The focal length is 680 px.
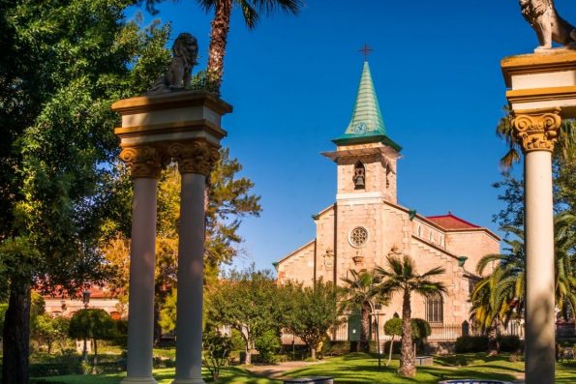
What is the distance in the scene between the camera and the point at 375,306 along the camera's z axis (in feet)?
141

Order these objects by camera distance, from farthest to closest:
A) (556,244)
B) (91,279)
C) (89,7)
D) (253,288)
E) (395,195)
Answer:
(395,195), (253,288), (556,244), (91,279), (89,7)

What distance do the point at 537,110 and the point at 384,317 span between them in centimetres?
4226

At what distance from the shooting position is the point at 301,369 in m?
32.7

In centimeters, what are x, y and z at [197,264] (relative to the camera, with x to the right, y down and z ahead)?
(-145, 119, 1122)

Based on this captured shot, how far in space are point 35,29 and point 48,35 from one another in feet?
2.20

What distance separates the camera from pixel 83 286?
1065 inches

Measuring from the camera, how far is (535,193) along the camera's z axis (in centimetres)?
928

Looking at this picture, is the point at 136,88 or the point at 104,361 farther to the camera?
the point at 104,361

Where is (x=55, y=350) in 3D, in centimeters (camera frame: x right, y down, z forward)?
(-1527, 1052, 4586)

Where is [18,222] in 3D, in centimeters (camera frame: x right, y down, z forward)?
(-593, 72, 1571)

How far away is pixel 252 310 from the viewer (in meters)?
37.9

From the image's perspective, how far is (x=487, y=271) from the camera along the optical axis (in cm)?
6584

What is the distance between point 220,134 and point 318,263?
144ft

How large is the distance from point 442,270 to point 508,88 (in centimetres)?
2492

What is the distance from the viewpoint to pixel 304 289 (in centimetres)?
4129

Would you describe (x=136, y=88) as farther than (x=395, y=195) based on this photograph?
No

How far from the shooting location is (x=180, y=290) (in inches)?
439

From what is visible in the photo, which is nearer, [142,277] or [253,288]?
[142,277]

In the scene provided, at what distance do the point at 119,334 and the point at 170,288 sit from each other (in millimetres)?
4837

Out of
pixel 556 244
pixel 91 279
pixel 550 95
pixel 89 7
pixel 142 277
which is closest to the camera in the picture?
pixel 550 95

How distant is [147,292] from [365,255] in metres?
42.1

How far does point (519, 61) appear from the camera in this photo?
30.9ft
